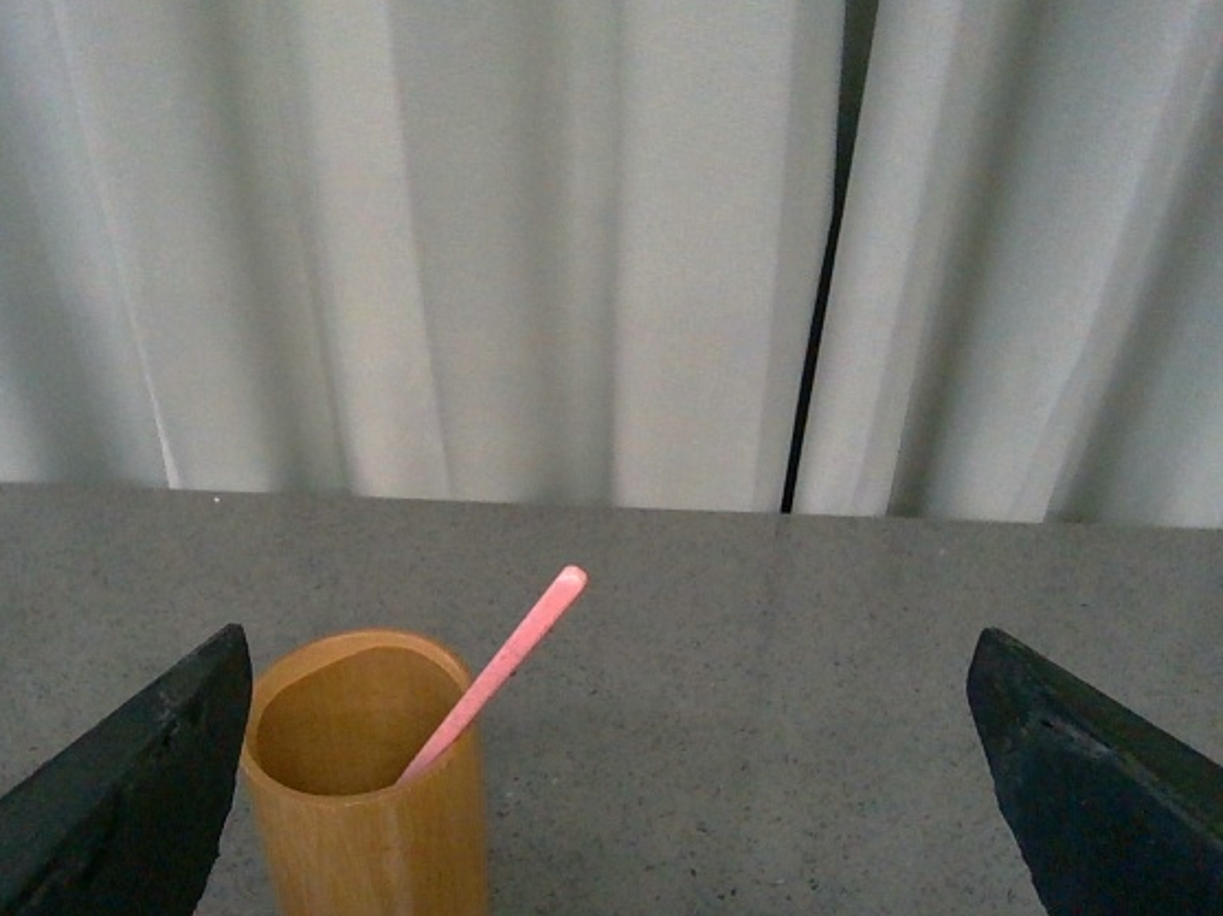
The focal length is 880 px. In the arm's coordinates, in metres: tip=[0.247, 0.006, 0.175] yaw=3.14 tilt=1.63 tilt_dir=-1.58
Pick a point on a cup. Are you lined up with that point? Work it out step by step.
Cup: pixel (376, 862)
Going straight down, the gripper lands: below the picture
Gap right in the picture: about -0.059 m
Gap up in the picture: about 0.107 m
Picture right, in the arm's axes = (cos(yaw), sin(yaw)) = (cos(3.14), sin(3.14)) = (-1.000, 0.002)
Picture up, in the arm's axes = (-sin(yaw), cos(yaw)) = (-0.002, -1.000)
Move = gap right * picture right + gap up * picture up = -0.059 * (-1.000, 0.002) + 0.107 * (-0.002, -1.000) = (0.059, -0.107) m
Target = tip + move = (0.247, 0.006) + (0.059, -0.107) = (0.306, -0.101) m
Distance to move = sqrt(0.059^2 + (-0.107)^2) = 0.122 m
Lined up (within 0.02 m)? 0.122 >= 0.02, so no
